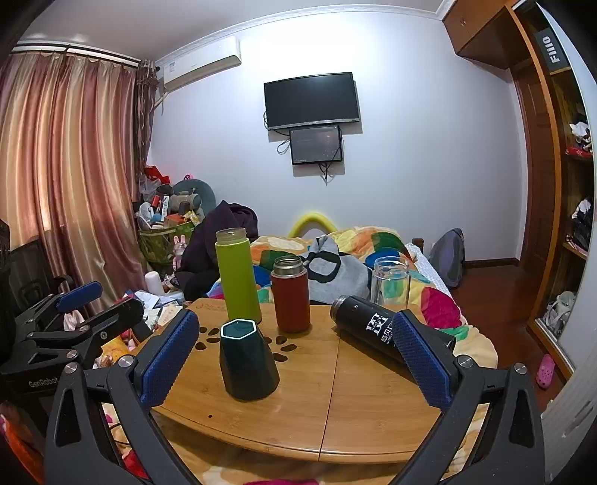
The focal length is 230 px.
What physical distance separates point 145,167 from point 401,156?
7.861ft

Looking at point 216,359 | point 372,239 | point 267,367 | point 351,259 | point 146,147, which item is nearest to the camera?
point 267,367

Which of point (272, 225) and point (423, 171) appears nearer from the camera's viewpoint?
point (423, 171)

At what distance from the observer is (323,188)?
1.842 m

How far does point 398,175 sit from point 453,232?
0.646 meters

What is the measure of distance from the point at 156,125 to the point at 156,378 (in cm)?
273.5

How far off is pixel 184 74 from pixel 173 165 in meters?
0.962

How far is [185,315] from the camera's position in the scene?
10.1 cm

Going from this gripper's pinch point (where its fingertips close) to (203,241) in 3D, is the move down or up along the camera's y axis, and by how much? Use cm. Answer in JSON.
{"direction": "up", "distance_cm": 7.1}

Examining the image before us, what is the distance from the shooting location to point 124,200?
1.657 metres

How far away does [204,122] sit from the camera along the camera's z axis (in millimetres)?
1836

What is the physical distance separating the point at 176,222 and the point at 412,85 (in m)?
2.284

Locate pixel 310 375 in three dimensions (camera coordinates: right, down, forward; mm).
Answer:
(23, 175, 280)

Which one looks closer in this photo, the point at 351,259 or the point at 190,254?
the point at 351,259

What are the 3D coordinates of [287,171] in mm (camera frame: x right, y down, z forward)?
(-51, -638, 1855)

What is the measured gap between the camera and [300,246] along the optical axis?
1.143 m

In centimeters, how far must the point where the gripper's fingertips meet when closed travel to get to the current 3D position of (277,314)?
27.7

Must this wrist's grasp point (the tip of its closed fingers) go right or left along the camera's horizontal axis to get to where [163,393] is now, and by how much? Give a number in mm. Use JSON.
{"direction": "left", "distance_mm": 54}

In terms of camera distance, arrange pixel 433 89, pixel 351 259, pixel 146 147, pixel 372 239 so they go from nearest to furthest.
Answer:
1. pixel 351 259
2. pixel 372 239
3. pixel 433 89
4. pixel 146 147

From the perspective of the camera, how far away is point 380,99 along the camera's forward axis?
4.898 feet

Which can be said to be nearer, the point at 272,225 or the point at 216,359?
the point at 216,359

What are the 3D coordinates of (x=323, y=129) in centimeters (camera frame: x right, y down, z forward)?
(23.5, -92.7, 162.6)

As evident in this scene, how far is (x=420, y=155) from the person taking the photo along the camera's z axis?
61.68 inches

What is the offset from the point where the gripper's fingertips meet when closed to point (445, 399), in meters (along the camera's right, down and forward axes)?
(0.054, 0.018, -0.073)

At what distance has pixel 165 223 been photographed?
1.745 meters

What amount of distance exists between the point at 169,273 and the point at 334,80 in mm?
2168

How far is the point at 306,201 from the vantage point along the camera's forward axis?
75.09 inches
